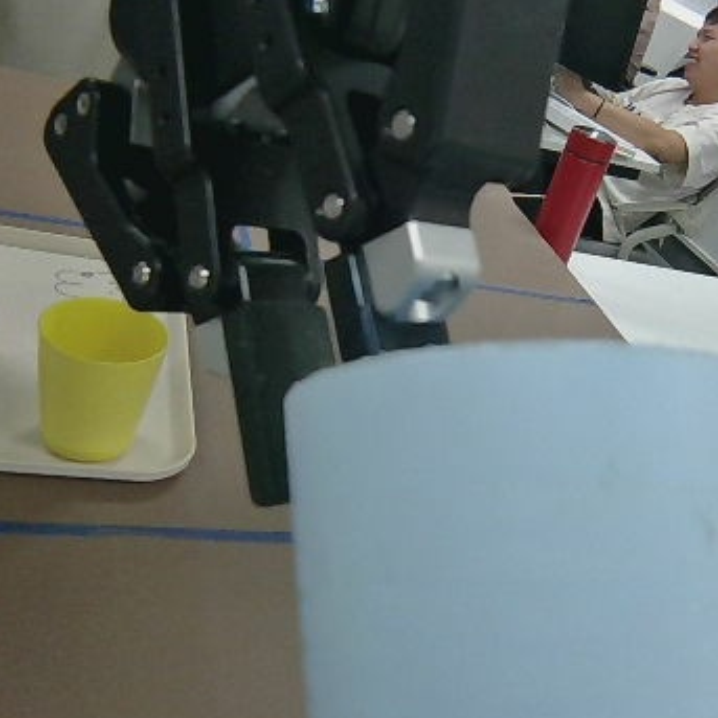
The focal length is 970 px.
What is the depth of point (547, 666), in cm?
10.2
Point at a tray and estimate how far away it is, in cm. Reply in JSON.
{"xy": [30, 268], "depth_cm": 78.6}
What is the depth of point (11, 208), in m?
0.86
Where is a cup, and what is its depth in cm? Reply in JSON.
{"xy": [86, 409], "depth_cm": 57.7}
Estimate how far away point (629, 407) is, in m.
0.10
